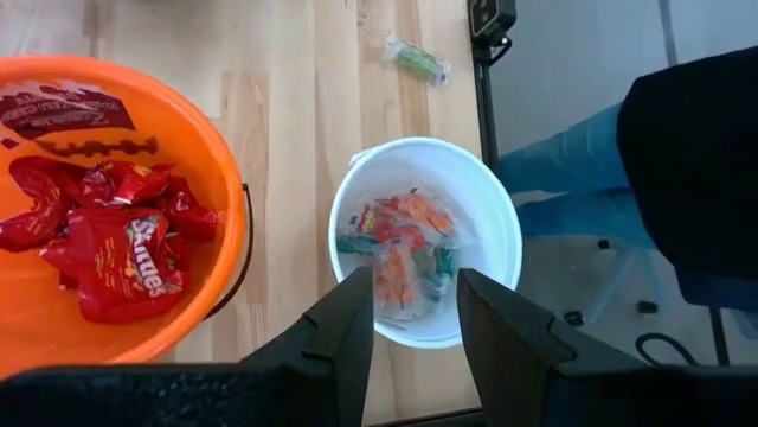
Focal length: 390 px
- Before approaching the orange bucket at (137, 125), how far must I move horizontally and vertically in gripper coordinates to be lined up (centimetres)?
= left by 17, up by 3
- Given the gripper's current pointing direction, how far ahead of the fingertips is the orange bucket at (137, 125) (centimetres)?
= 15
